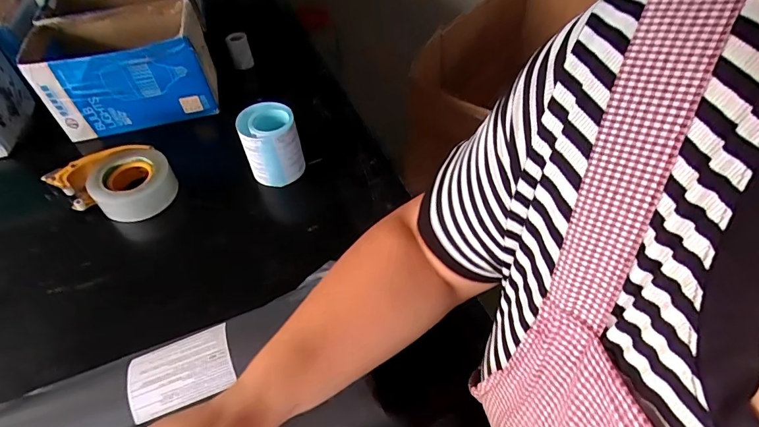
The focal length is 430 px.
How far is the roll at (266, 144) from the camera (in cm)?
68.7
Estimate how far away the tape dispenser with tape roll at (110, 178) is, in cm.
67.1
